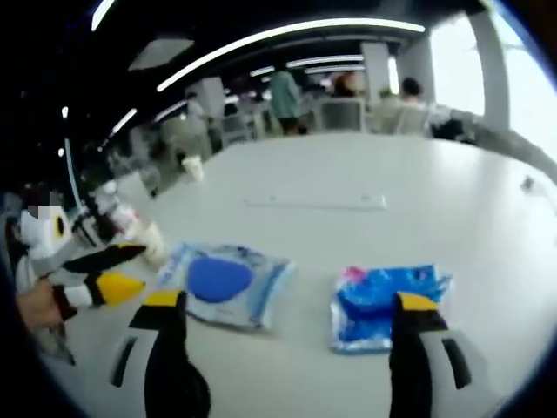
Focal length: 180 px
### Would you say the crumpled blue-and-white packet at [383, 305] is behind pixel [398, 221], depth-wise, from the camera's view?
No

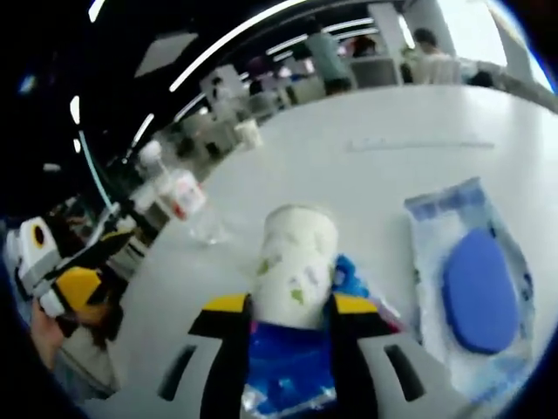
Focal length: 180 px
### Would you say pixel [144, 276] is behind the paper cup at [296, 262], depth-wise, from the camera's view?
Yes

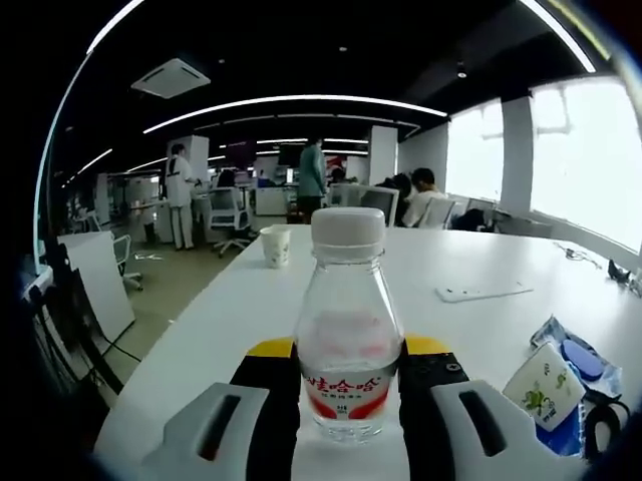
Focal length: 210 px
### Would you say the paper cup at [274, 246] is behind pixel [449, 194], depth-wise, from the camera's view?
No

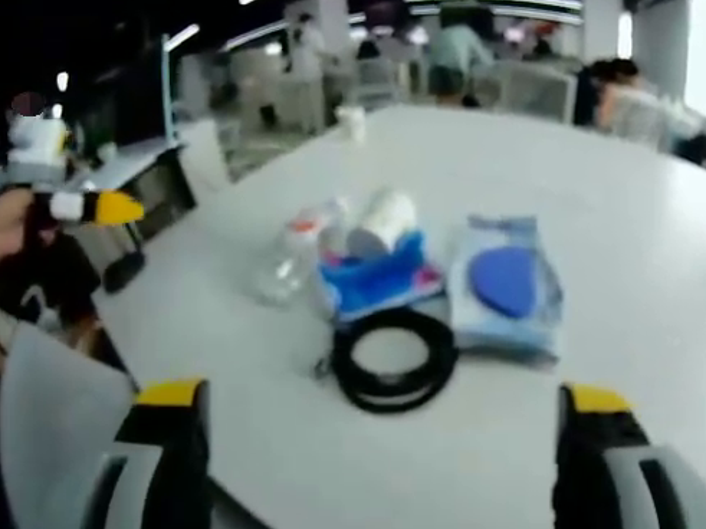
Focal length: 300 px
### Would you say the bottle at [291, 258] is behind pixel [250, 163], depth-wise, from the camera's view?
No

